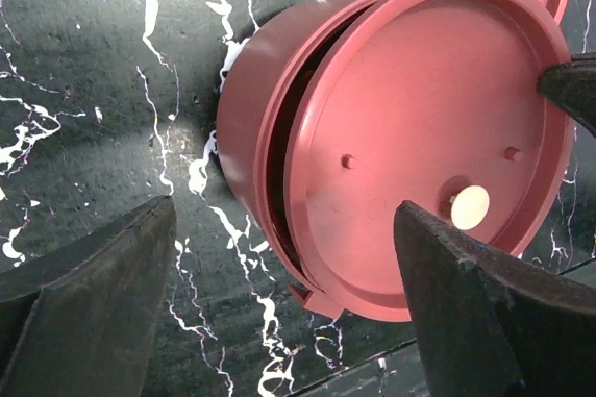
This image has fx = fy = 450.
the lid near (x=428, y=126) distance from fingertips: 73 mm.
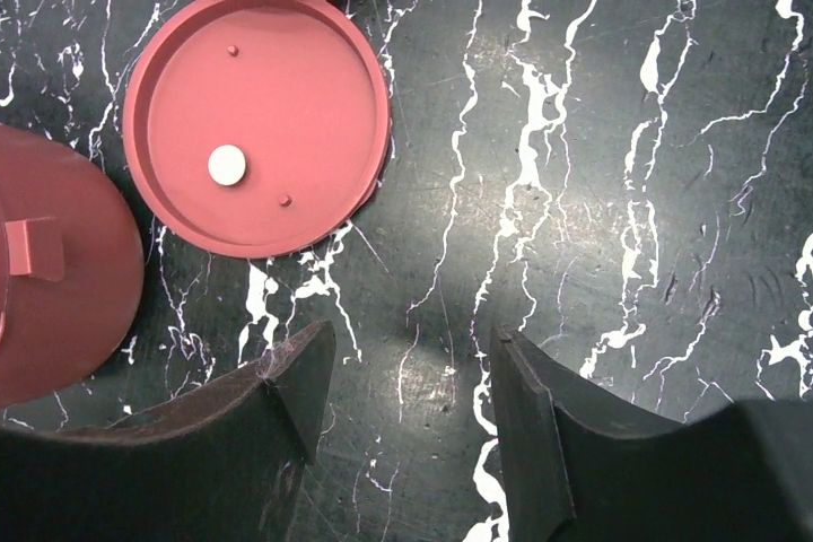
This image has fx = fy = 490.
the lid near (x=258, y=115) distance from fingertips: 180 mm.
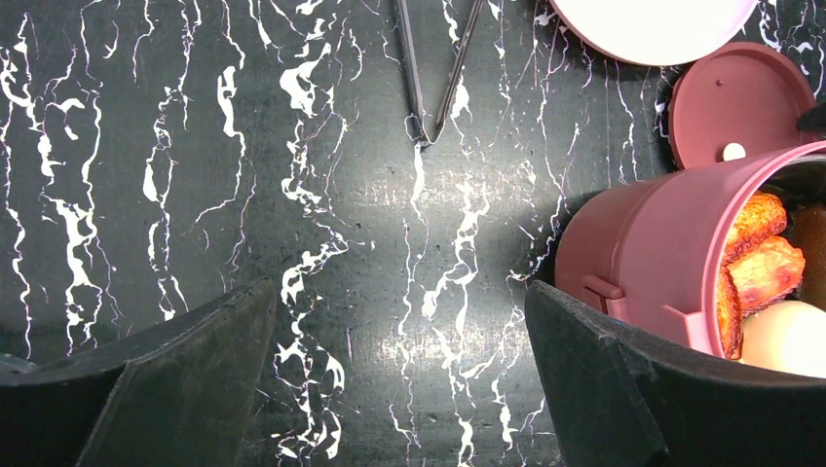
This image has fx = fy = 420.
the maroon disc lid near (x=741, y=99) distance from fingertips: 392 mm.
